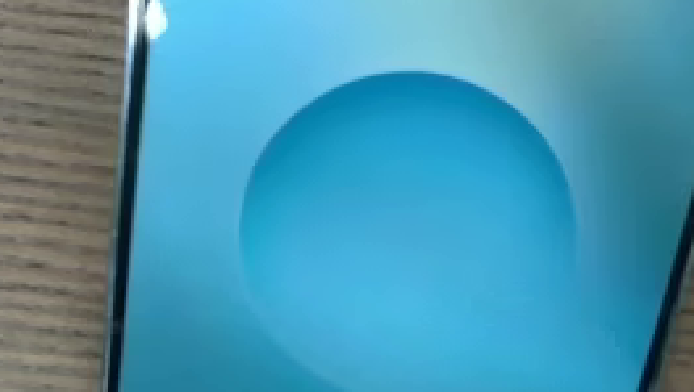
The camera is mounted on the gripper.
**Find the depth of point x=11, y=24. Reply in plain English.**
106 mm.

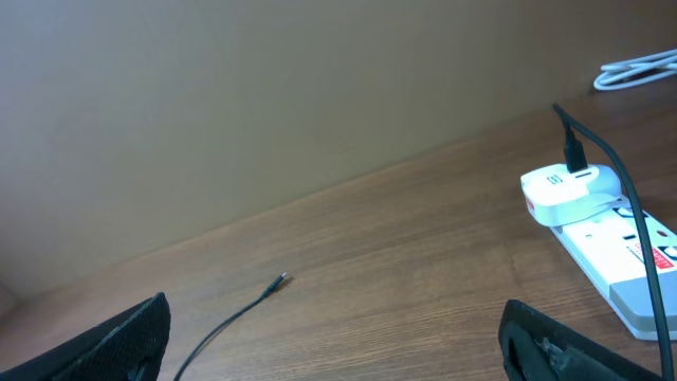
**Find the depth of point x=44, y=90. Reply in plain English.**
609 mm.

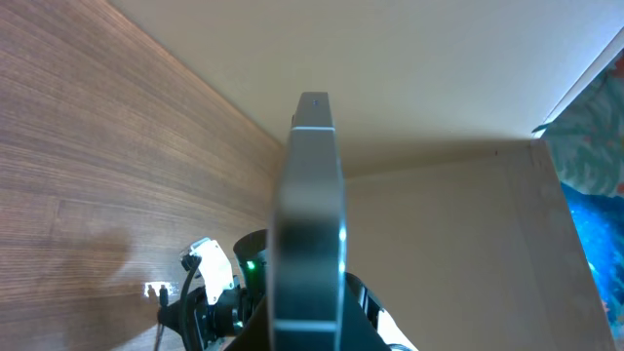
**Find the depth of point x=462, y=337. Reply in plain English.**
945 mm.

